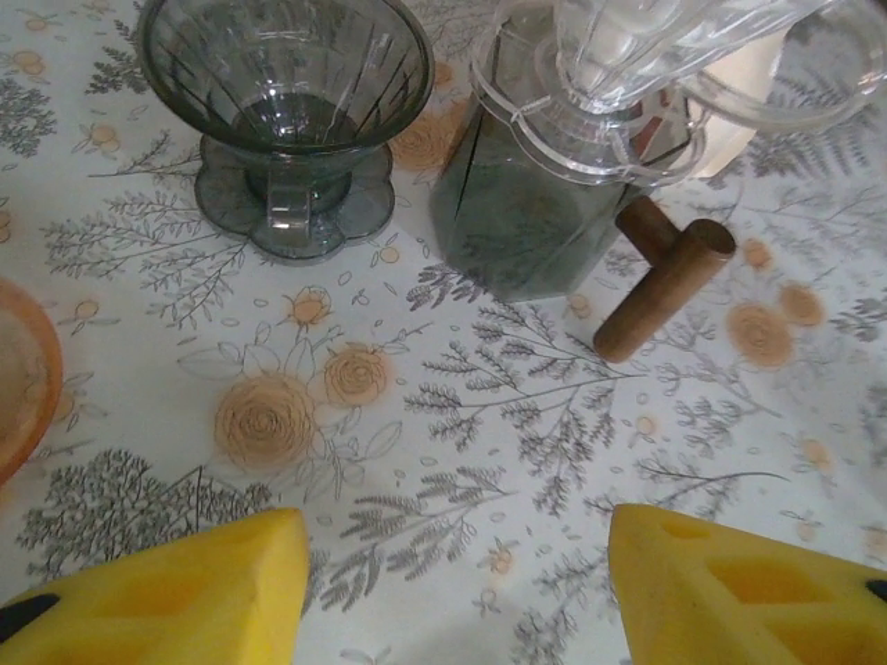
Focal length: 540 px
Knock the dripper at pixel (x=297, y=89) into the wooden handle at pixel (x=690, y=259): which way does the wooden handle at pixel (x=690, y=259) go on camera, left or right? right
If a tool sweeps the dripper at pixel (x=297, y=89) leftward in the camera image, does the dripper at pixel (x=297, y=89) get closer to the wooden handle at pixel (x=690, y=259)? no
